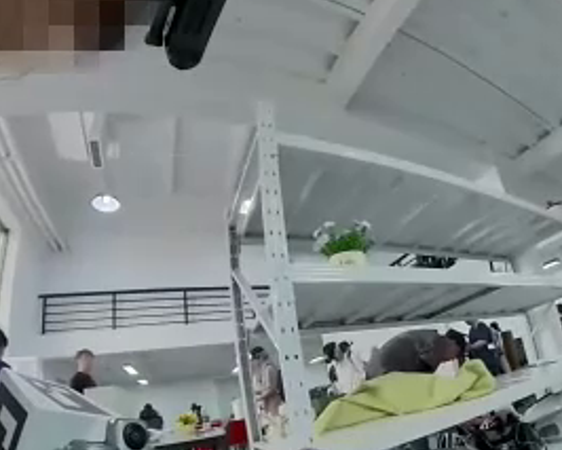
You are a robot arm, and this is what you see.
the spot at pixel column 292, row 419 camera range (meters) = 0.58
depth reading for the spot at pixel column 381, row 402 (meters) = 0.84
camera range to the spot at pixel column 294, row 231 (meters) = 1.48
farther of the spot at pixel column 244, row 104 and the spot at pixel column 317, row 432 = spot at pixel column 244, row 104
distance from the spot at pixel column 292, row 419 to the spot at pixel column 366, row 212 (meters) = 0.98
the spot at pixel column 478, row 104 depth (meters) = 2.15
